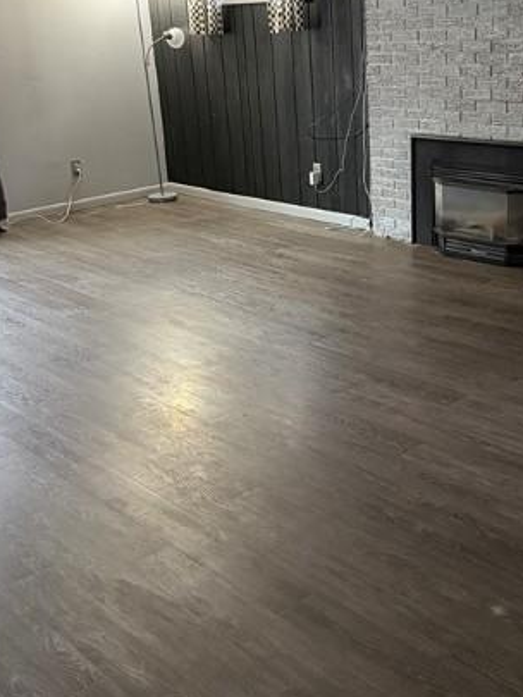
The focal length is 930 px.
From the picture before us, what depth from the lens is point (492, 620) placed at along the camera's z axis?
7.73ft

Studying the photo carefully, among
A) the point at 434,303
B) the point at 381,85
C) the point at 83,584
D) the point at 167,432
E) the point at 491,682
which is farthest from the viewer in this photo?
the point at 381,85

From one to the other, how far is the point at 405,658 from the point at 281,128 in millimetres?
4902

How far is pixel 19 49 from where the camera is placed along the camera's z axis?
696cm

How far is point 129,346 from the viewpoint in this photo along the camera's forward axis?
173 inches

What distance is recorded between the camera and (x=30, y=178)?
7.23 meters

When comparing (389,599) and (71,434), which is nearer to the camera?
(389,599)

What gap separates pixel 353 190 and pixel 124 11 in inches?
105

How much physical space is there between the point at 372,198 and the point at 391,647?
4.10 meters

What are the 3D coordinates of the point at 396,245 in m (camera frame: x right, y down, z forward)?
(0.85, -0.65, 5.80)

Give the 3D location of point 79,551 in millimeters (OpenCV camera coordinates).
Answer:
(-531, 593, 2814)

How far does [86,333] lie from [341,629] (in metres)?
2.62

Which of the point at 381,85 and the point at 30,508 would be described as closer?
the point at 30,508

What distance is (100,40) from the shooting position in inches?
289

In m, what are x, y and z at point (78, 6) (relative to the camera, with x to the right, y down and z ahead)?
(-1.42, -2.66, 7.16)

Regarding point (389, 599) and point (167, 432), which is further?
point (167, 432)

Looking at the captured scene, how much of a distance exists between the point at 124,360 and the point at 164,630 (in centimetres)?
196

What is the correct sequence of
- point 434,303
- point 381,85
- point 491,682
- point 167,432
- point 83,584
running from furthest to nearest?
point 381,85 > point 434,303 > point 167,432 > point 83,584 > point 491,682

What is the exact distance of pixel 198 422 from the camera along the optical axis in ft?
11.7

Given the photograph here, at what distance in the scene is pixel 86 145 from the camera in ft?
24.5

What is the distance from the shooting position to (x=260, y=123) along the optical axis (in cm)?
674

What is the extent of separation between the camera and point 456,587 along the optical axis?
8.17 feet

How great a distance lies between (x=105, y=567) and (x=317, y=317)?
2160 mm
